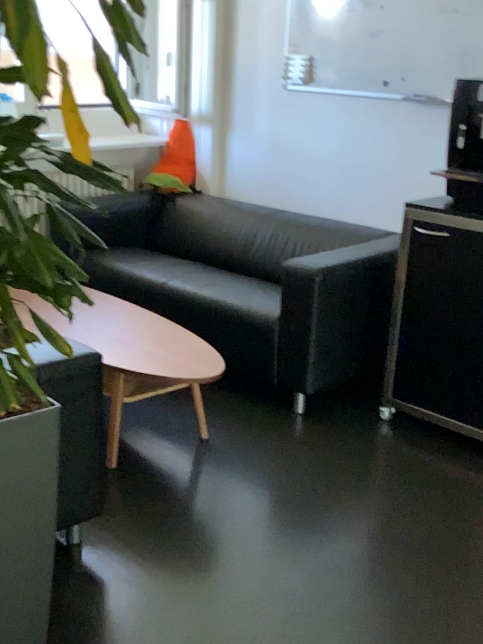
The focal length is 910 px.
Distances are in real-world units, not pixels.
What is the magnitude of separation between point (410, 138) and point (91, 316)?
5.52 feet

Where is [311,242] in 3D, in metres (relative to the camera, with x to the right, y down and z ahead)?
(0.32, -0.36, 4.23)

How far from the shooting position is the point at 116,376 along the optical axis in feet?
10.3

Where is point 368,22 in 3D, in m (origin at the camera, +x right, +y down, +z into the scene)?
(0.57, -1.35, 4.27)

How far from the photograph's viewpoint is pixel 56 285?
1811mm

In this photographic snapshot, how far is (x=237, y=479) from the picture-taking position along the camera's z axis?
3251 mm

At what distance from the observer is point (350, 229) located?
4.54 m

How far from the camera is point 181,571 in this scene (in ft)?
8.79

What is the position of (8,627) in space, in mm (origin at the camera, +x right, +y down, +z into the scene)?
(-532, 698, 2031)

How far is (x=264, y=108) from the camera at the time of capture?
4.84m

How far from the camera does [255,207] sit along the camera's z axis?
499 cm

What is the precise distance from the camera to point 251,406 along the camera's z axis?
3.88 m

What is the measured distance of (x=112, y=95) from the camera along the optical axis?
5.90 feet
